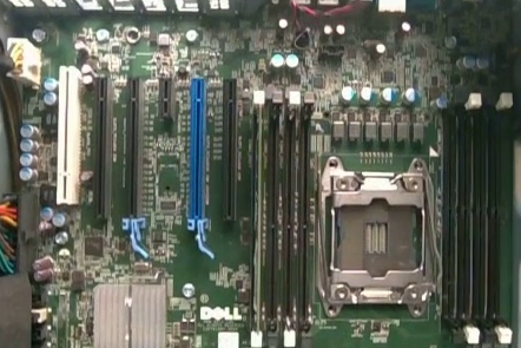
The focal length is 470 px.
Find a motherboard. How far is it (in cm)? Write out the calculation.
Position in the image: (261, 202)
Endpoints: (40, 216), (509, 216)
Span in the image = 509 - 40 = 469 px
True span ≈ 30.7 cm
Depth = focal length × true span / span in the image = 470 × 30.7 / 469 = 30.8 cm
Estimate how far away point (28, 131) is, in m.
0.295
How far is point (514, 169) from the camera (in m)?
0.308
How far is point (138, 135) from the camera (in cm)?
30.0
